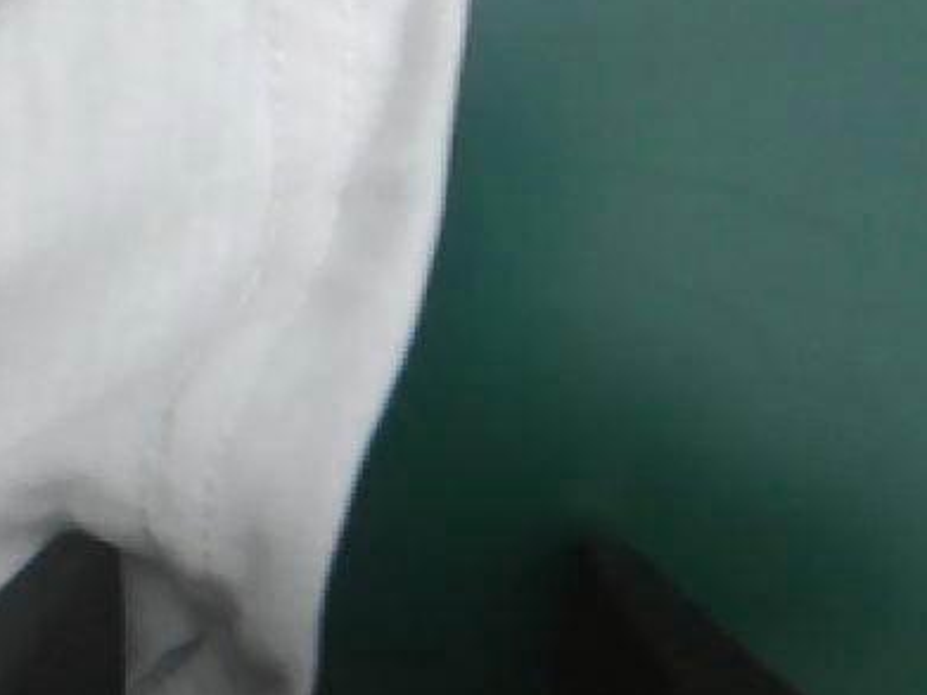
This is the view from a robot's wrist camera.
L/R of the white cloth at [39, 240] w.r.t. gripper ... left
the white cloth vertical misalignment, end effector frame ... up 1.5 in
